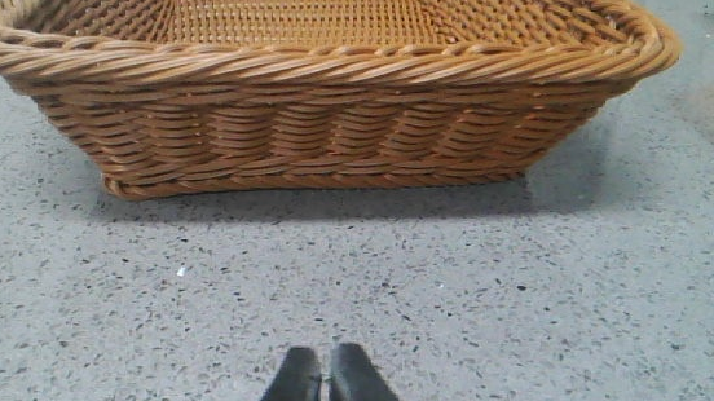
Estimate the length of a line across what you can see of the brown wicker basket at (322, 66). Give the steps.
True span ≈ 20.7 cm
Opposite edges: (4, 78), (644, 78)
Apparent span = 644 − 4 = 640 px
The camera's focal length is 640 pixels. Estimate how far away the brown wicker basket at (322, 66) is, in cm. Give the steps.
Distance = focal length × true span ÷ apparent span = 640 × 20.7 ÷ 640 = 20.7 cm
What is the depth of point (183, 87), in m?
0.201
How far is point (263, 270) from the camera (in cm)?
21.8
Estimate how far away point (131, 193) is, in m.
0.250
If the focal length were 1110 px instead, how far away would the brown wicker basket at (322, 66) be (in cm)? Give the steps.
Distance = focal length × true span ÷ apparent span = 1110 × 20.7 ÷ 640 = 35.9 cm
